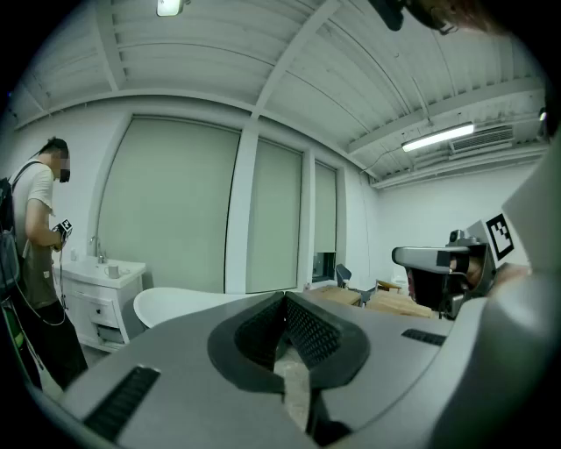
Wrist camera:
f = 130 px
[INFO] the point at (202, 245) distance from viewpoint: 1.277 m
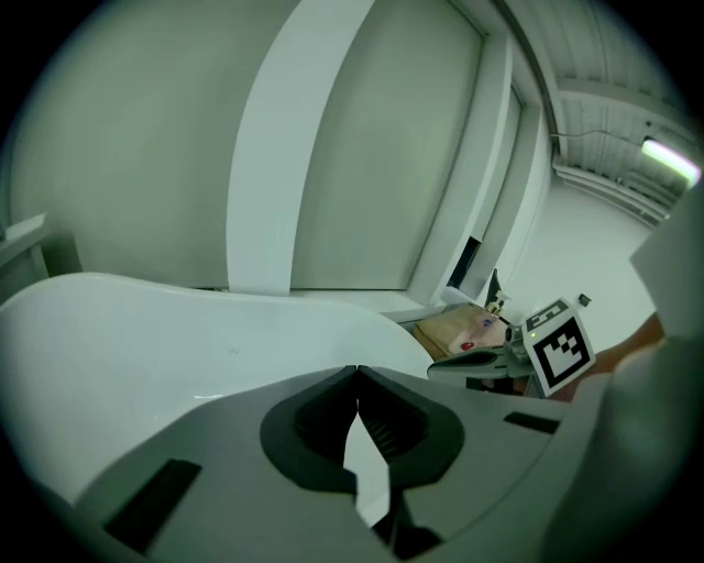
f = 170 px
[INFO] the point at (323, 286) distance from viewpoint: 0.849 m
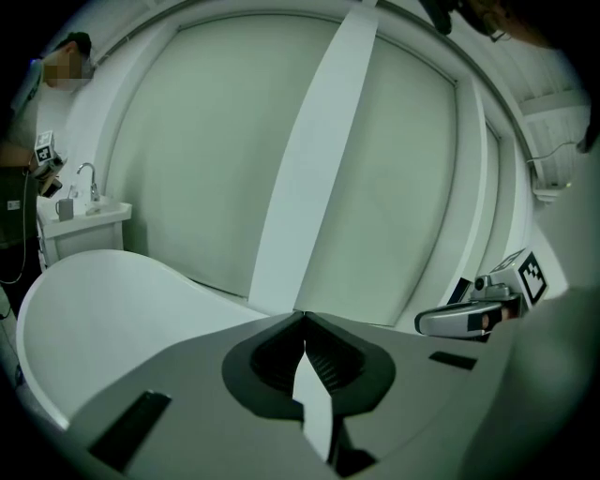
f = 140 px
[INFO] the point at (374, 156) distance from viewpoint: 0.591 m
